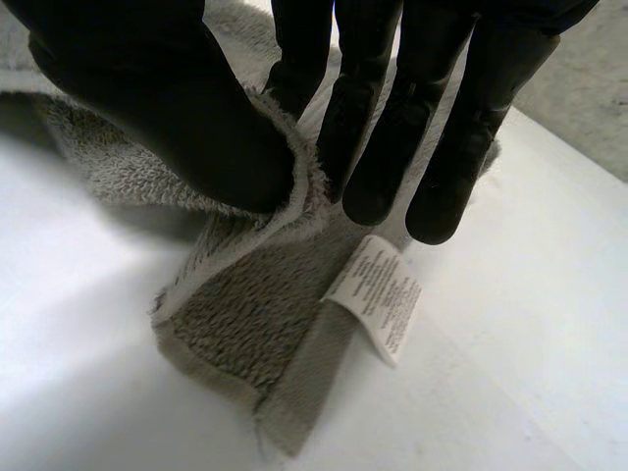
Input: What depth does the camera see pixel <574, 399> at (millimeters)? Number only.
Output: 184
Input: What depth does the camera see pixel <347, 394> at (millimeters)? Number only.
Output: 139
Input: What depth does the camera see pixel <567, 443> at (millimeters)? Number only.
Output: 164
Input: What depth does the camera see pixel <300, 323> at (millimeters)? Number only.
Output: 150
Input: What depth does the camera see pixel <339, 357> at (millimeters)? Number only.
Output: 147
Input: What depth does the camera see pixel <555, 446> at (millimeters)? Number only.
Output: 160
